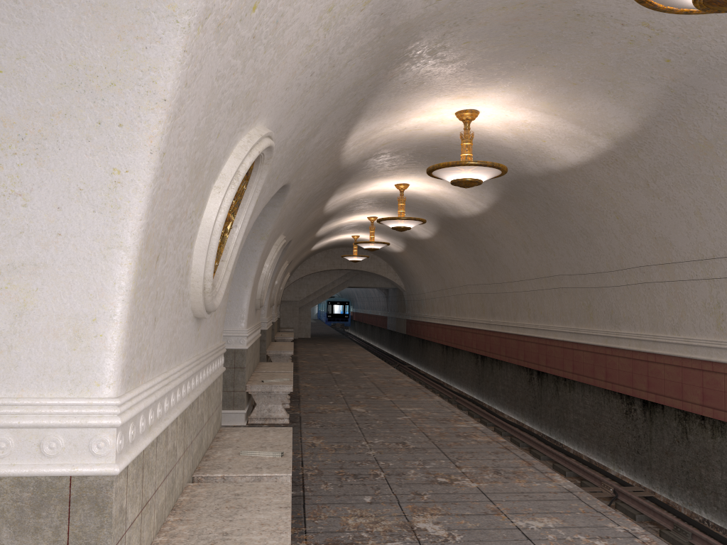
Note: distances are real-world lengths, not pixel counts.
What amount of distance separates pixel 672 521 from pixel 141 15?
764 centimetres

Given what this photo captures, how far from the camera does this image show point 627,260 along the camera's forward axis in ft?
29.7

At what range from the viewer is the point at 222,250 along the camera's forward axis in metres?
4.27

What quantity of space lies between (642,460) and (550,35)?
6433mm

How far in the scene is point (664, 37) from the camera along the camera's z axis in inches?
209

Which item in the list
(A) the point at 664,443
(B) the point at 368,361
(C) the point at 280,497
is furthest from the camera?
(B) the point at 368,361

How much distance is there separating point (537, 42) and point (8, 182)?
16.4 ft

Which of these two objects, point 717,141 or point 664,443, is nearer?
point 717,141

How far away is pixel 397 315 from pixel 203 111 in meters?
28.2

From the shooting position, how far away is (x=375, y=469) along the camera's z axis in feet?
19.7

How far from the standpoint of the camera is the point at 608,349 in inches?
395

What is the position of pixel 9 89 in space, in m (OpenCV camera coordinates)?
(-1.12, -0.58, 1.98)

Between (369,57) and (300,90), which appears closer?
(300,90)

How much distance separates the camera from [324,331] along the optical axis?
36741 mm

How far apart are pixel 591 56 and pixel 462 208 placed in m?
7.56

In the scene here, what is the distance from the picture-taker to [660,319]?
8557mm

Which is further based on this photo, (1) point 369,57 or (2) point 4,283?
(1) point 369,57

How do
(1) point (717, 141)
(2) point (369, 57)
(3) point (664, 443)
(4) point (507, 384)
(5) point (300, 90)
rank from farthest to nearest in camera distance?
(4) point (507, 384) → (3) point (664, 443) → (1) point (717, 141) → (2) point (369, 57) → (5) point (300, 90)

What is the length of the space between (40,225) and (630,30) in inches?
198

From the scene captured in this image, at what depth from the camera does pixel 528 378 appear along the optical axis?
13.6 m

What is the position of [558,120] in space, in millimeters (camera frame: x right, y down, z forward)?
(2363, -1847, 7635)

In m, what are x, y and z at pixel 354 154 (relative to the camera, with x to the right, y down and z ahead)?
(-0.12, -1.62, 8.63)

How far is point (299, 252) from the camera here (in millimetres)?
18894
